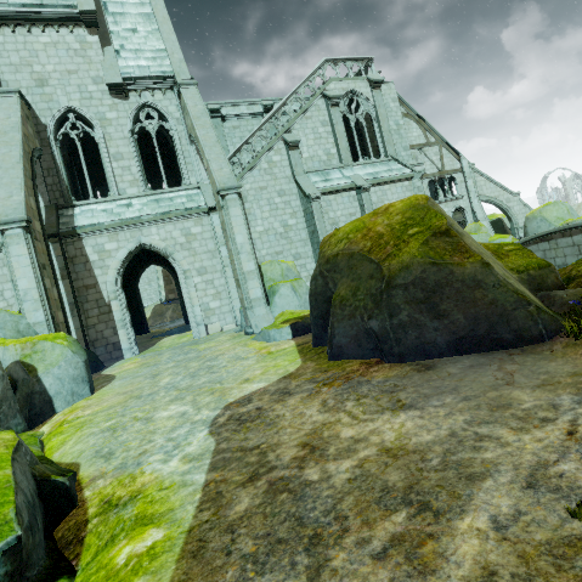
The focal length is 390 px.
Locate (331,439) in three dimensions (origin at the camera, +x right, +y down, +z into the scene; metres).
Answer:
(0.55, 1.89, 5.18)

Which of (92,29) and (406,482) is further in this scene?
(92,29)

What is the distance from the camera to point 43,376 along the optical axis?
445 inches

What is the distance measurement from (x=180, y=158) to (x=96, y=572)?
17.9m

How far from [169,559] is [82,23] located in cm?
2218

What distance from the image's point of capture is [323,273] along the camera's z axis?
397 inches

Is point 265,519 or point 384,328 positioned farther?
point 384,328

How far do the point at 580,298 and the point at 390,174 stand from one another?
16.7m

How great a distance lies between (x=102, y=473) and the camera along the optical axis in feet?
21.3

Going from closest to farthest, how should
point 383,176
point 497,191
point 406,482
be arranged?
point 406,482 < point 383,176 < point 497,191

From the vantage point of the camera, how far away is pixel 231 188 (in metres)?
14.9

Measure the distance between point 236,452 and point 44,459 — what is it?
3214 mm

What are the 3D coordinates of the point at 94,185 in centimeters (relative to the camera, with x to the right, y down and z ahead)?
(-1340, -744, 2782)

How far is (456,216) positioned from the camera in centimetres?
2903

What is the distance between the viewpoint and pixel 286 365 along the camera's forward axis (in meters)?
9.51

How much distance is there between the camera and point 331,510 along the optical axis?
3.80 m

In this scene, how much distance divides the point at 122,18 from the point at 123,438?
21.5m

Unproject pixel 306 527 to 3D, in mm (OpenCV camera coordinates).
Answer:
(169, 2100, 3680)

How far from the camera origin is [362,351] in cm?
825

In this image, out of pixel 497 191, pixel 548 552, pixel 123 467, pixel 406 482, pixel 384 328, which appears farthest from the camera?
pixel 497 191

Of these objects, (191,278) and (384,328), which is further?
(191,278)

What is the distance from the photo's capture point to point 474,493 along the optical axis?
11.2ft

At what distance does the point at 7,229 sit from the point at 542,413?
1502 cm
